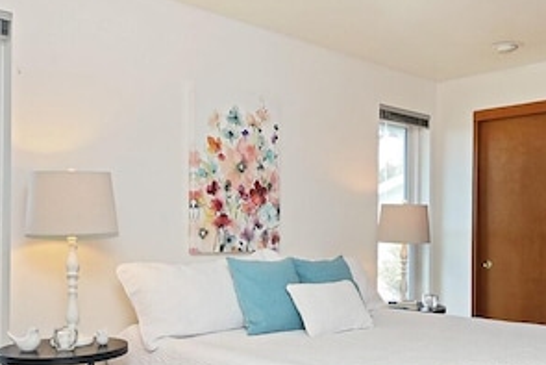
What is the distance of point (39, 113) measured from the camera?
316 centimetres

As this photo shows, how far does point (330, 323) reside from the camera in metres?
3.06

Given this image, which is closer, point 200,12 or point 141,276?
point 141,276

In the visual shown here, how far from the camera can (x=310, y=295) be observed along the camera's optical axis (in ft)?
10.3

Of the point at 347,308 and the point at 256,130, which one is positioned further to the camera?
the point at 256,130

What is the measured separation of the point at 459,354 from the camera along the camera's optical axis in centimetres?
244

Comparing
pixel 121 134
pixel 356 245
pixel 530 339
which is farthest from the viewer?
pixel 356 245

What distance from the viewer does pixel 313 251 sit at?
414 cm

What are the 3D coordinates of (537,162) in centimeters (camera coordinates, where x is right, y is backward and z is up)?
(186, -455, 15)

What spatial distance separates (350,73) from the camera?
451 cm

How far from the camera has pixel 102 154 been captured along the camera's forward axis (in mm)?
3334

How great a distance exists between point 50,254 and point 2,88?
74 cm

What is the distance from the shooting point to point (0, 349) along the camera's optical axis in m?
2.79

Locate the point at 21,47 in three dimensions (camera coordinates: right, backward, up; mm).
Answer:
(-1053, -3136, 563)

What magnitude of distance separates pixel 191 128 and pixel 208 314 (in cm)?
103

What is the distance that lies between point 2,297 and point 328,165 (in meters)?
2.05

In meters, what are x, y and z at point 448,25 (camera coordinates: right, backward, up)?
(1.00, -3.80, 0.89)

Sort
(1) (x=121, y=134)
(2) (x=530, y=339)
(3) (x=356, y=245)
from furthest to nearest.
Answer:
(3) (x=356, y=245) → (1) (x=121, y=134) → (2) (x=530, y=339)

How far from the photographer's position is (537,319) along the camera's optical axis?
14.5ft

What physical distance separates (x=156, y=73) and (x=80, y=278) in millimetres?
1084

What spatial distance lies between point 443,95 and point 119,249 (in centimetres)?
292

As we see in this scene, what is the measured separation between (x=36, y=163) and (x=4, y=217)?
0.27 m

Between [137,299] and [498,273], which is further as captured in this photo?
[498,273]
